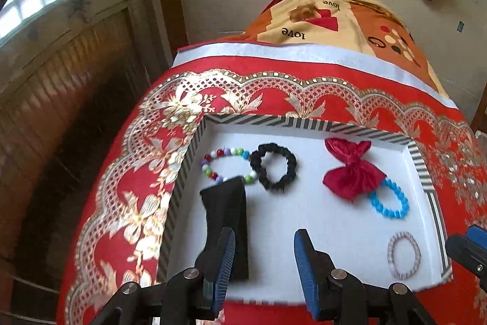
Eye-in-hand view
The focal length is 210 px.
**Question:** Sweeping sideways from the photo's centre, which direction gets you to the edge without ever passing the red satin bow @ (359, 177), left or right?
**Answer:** Left

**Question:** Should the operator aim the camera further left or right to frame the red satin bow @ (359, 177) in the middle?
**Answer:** Right

